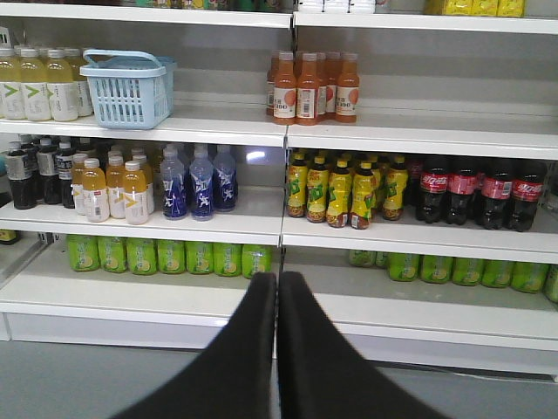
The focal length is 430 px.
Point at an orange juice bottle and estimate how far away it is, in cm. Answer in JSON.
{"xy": [309, 82], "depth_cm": 120.2}
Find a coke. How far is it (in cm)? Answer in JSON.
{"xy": [434, 175], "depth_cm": 128.8}
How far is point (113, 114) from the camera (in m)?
1.11
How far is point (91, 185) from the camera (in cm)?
123.7
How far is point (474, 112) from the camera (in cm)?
141.3
